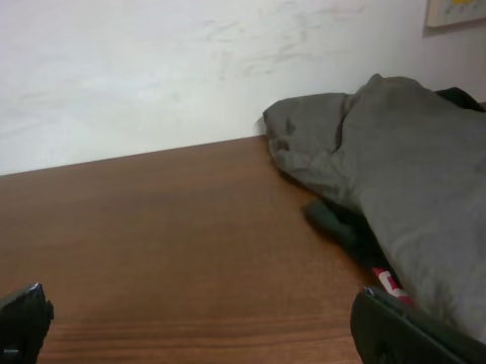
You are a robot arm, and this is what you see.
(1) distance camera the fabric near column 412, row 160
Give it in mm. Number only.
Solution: 360
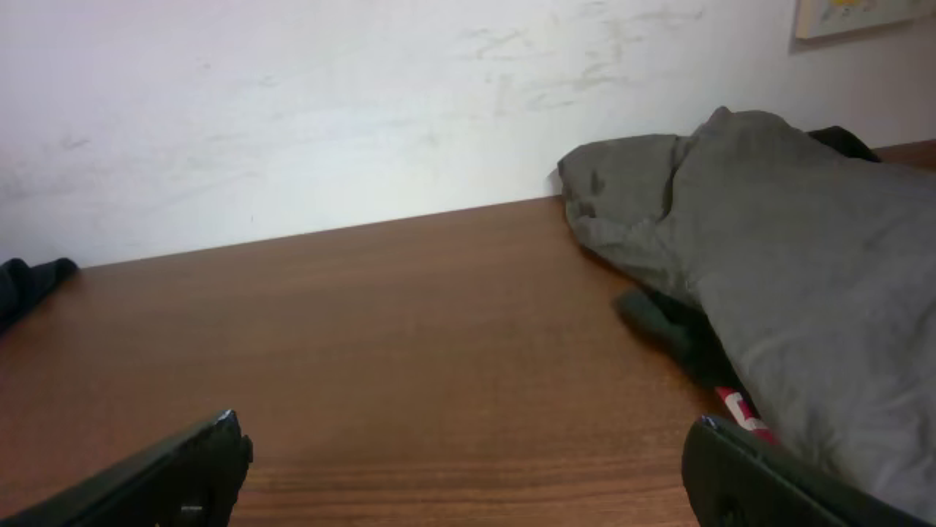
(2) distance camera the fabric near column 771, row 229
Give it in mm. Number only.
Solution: 364
